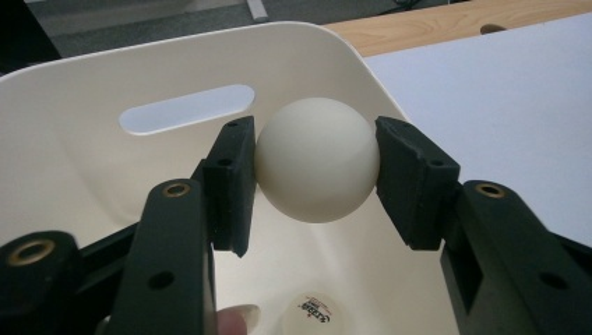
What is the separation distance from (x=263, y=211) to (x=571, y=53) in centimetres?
46.8

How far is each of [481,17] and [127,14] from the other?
4.931 feet

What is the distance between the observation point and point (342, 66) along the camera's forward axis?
160mm

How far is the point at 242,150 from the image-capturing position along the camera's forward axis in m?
0.090

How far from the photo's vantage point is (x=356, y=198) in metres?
0.106

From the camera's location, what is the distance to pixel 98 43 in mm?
1301

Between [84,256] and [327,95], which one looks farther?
[327,95]

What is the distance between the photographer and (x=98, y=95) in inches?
6.28

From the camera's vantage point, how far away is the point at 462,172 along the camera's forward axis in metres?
0.295

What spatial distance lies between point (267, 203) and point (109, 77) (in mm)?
153

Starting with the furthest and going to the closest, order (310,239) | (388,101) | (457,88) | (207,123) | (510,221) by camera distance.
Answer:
1. (457,88)
2. (310,239)
3. (207,123)
4. (388,101)
5. (510,221)

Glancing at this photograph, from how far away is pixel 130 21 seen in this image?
4.529 ft

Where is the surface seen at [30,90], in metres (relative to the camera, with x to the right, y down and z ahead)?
(-0.128, -0.037, 0.145)

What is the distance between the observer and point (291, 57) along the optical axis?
177mm

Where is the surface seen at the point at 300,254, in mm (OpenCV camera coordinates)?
(5, 71, 244)

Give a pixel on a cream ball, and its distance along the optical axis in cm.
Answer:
[317, 159], 9.9 cm

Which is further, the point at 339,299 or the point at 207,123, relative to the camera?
the point at 339,299
